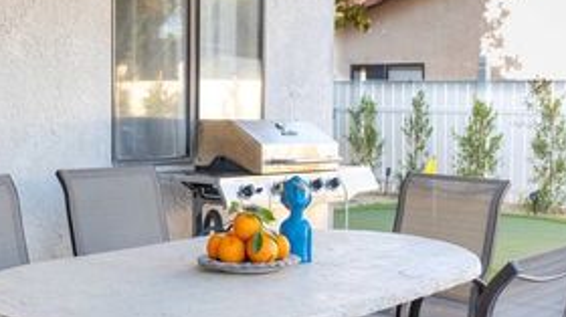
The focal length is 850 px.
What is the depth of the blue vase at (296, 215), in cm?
323.6
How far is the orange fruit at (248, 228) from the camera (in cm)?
302.0
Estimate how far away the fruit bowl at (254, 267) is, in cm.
296.7
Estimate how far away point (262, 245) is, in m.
2.992
